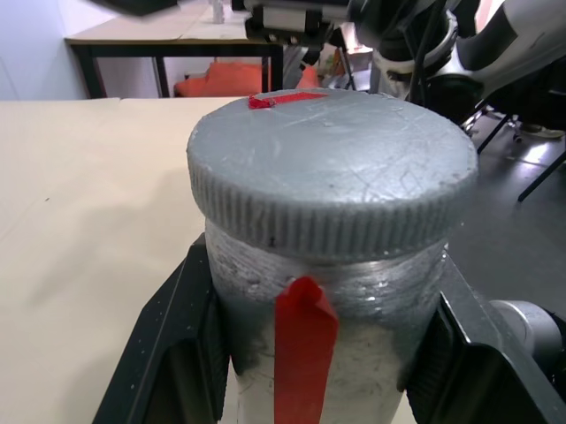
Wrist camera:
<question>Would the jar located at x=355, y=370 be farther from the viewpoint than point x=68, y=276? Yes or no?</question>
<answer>No.</answer>
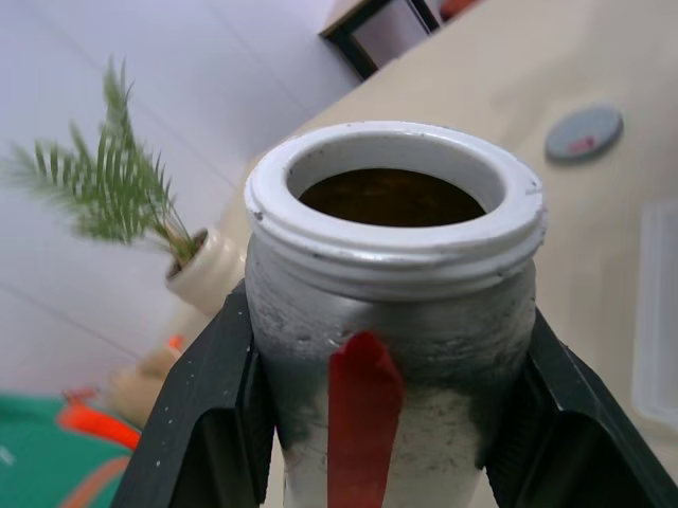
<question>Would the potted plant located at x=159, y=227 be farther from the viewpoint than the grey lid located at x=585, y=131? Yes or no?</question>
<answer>Yes.</answer>
